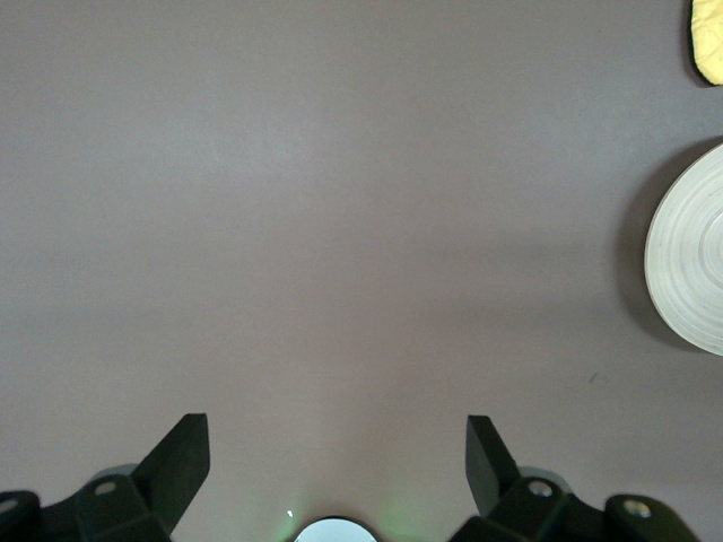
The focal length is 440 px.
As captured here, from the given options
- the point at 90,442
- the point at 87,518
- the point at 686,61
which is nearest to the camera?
the point at 87,518

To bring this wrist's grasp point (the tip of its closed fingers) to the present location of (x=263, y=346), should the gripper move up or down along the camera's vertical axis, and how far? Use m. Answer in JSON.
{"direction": "down", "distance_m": 0.043}

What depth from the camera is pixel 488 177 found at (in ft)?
1.945

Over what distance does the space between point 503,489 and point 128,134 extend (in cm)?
66.3

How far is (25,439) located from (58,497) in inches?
4.45

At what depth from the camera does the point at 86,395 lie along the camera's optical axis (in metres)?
0.689

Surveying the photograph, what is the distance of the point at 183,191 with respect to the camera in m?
0.617

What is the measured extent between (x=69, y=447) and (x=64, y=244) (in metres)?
0.337

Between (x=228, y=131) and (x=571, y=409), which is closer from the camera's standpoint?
(x=228, y=131)

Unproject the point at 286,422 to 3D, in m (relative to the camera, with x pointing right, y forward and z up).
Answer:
(-0.123, 0.681, -0.229)

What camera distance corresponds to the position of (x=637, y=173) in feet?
1.913

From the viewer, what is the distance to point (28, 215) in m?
0.636

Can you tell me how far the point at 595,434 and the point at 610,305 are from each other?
202 millimetres

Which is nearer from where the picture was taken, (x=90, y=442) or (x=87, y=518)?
(x=87, y=518)

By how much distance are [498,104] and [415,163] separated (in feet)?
0.433

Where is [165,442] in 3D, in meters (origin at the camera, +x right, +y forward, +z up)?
(-0.059, 0.128, -0.049)

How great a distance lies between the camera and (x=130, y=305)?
0.655m

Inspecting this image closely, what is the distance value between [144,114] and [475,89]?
0.450 m

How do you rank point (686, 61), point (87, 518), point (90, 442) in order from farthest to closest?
1. point (90, 442)
2. point (686, 61)
3. point (87, 518)

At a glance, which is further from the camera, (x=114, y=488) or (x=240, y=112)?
(x=240, y=112)

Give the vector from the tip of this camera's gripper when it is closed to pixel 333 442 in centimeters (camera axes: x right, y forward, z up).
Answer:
(-3.9, 51.9, -19.8)

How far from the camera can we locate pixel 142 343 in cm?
66.7

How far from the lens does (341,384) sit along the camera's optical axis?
663 mm

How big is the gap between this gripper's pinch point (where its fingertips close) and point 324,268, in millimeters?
472

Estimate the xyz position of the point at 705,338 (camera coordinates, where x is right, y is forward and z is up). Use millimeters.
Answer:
(465, 592, -85)

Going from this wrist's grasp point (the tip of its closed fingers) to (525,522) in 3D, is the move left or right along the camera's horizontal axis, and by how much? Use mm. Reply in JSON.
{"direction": "right", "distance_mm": 44}

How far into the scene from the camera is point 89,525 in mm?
91
